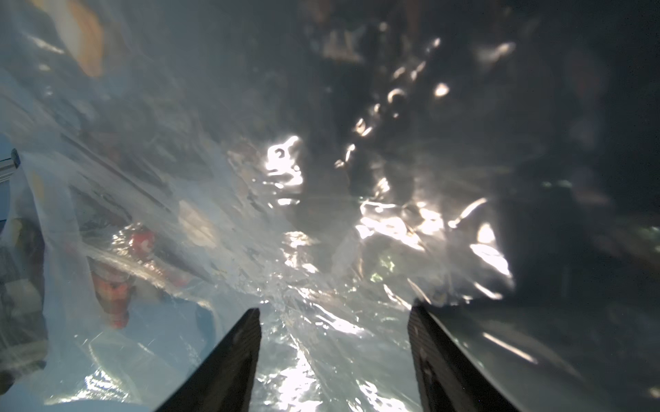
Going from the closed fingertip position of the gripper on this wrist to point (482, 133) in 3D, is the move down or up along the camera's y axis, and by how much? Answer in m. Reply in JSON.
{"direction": "up", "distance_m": 0.065}

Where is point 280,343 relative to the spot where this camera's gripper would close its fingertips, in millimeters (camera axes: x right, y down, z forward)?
(-35, 47, 78)

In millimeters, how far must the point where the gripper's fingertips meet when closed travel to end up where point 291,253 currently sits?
44

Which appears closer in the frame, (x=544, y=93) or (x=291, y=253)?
(x=544, y=93)

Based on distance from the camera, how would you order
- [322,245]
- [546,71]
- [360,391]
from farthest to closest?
1. [360,391]
2. [322,245]
3. [546,71]

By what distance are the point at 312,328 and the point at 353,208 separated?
0.10m

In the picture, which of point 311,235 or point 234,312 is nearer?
point 311,235

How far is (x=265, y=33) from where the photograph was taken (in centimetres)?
6.1

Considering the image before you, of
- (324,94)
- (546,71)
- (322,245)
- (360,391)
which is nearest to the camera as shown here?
(546,71)

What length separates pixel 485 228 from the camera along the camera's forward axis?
6.2 centimetres

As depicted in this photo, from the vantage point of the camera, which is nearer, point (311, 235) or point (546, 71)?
point (546, 71)

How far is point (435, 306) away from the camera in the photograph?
8.7 cm

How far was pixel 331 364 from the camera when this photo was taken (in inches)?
6.13

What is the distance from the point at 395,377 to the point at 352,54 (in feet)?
0.46

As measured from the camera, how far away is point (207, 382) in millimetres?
62

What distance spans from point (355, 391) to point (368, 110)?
16.8 cm

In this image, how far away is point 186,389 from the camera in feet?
0.20

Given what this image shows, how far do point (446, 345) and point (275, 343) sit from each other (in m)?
0.14

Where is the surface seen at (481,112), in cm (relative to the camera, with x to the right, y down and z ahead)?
(3.3, -1.8, 5.0)

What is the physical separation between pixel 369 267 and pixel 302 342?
9.7 centimetres

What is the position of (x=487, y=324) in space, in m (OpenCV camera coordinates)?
(0.052, 0.037, 0.075)

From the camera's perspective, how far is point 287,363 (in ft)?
0.60

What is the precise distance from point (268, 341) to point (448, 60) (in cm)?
19.2

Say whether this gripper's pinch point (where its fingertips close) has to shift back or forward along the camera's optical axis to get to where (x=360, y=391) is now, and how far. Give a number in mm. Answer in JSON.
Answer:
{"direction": "forward", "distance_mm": 56}

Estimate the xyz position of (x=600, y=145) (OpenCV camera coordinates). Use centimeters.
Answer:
(5.2, -1.0, 4.3)

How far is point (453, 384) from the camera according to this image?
0.211 feet

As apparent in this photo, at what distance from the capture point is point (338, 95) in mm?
62
